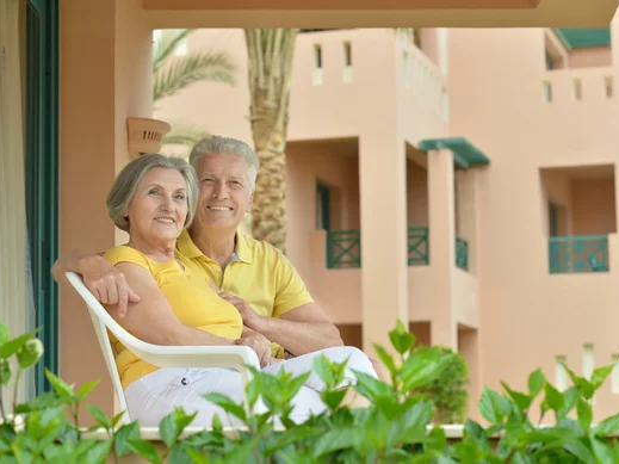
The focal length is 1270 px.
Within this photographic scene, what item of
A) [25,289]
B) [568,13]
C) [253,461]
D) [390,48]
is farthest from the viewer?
[390,48]

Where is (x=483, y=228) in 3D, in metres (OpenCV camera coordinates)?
(2.97, -0.06, 21.60)

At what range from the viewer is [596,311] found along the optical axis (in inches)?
811

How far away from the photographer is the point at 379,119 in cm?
1976

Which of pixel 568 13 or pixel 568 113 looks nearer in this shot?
pixel 568 13

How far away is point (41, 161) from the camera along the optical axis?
5.53m

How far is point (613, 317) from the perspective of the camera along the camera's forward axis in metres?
20.4

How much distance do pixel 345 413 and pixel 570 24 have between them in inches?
214

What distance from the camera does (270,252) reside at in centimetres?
449

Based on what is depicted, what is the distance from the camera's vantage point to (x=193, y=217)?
4310mm

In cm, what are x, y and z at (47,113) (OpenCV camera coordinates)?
(-116, -52, 564)

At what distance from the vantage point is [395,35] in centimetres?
1889

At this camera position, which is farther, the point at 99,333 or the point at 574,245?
the point at 574,245

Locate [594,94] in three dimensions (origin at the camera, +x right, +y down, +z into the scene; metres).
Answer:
(4.84, -2.33, 21.54)

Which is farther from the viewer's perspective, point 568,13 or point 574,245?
point 574,245

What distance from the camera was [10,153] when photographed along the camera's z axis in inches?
196

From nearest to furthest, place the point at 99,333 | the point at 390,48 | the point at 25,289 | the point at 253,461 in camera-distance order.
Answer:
the point at 253,461
the point at 99,333
the point at 25,289
the point at 390,48

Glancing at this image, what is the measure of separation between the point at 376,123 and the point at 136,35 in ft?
44.7

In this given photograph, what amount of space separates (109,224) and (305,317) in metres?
1.65

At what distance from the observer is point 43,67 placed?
5.60 m

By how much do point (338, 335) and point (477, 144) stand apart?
17.8 metres

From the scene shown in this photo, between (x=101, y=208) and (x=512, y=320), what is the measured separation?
16.2 meters

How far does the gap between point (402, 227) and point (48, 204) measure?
14.3 metres
